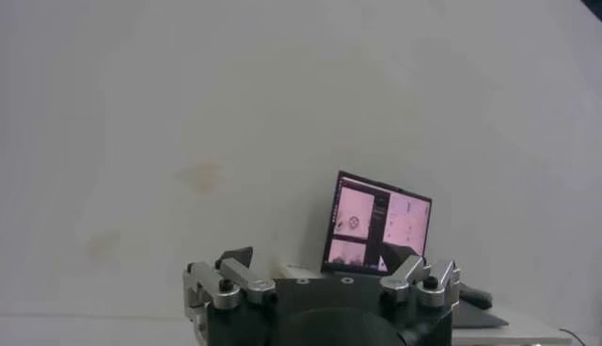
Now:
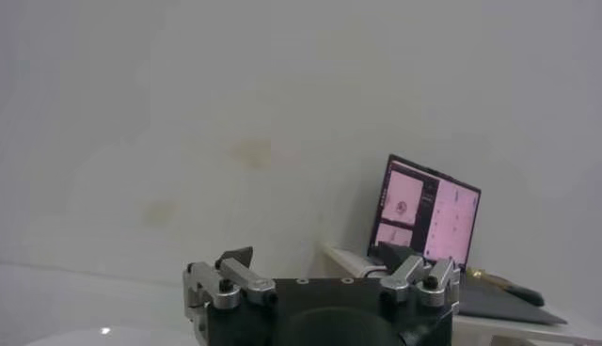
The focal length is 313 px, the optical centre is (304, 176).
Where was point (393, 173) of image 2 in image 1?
[344, 189]
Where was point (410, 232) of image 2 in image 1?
[364, 246]
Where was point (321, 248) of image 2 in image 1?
[275, 267]
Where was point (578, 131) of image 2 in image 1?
[520, 137]
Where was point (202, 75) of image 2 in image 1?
[143, 102]
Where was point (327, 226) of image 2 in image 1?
[282, 244]
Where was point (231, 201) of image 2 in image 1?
[181, 227]
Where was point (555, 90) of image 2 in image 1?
[496, 101]
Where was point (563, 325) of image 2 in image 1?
[505, 327]
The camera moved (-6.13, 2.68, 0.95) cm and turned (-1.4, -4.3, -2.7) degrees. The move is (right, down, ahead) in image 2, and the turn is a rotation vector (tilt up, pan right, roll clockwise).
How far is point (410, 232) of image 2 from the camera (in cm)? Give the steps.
Same point in image 1: (364, 246)
Lens distortion: small
Corrected for the turn = (364, 246) rotated by (1.4, 4.3, 2.7) degrees = (385, 242)
Disparity in x = 385 - 410 = -25 px
Pixels from centre = 385 - 304 = 81 px
Depth = (focal length * move right - pixels from centre * move ahead) / disparity = (313 * (-6.13) - 81 * 0.95) / (-25) = (-1918.69 - 76.95) / (-25) = -1995.64 / (-25) = 79.8 cm
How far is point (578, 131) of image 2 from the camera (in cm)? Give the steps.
Same point in image 1: (520, 137)
Lens distortion: small
Corrected for the turn = (520, 137) rotated by (1.4, 4.3, 2.7) degrees = (559, 138)
Disparity in x = 559 - 578 = -19 px
Pixels from centre = 559 - 304 = 255 px
Depth = (focal length * move right - pixels from centre * move ahead) / disparity = (313 * (-6.13) - 255 * 0.95) / (-19) = (-1918.69 - 242.25) / (-19) = -2160.94 / (-19) = 113.7 cm
